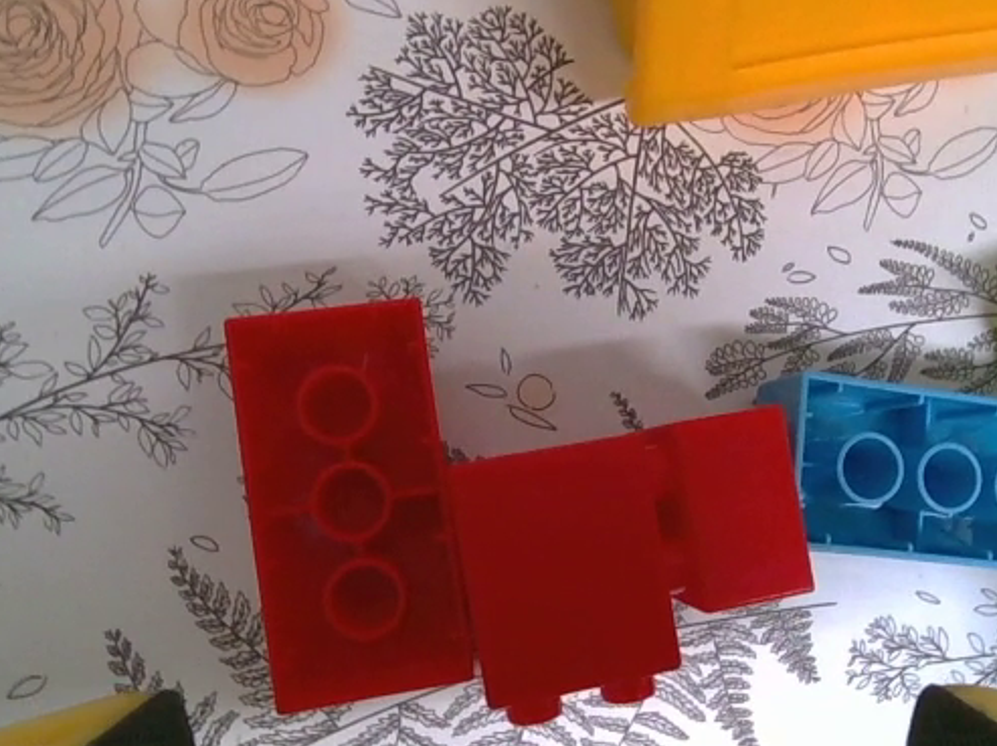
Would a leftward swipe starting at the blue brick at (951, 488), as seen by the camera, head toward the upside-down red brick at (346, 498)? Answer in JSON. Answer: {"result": "yes"}
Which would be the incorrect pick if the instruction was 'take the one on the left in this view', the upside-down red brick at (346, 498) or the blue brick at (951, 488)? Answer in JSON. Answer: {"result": "the blue brick"}
